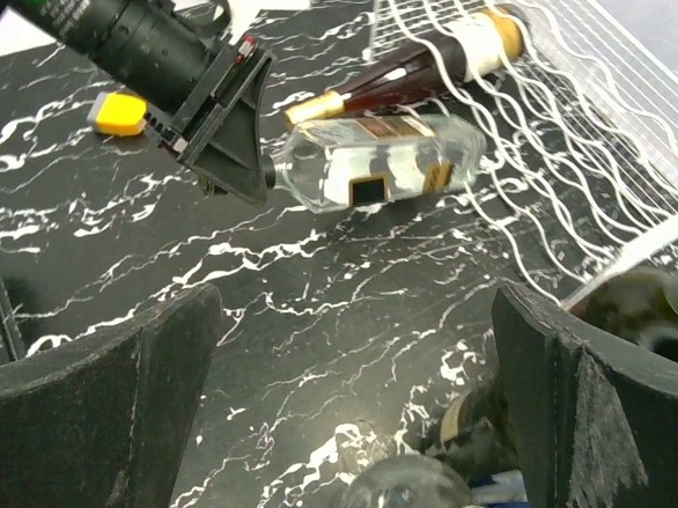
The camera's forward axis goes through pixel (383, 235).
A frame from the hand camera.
What are the coordinates, in centimeters, of the dark bottle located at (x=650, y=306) in a camera-centered frame with axes x right, y down, z forward?
15.7, 4.1, 29.3
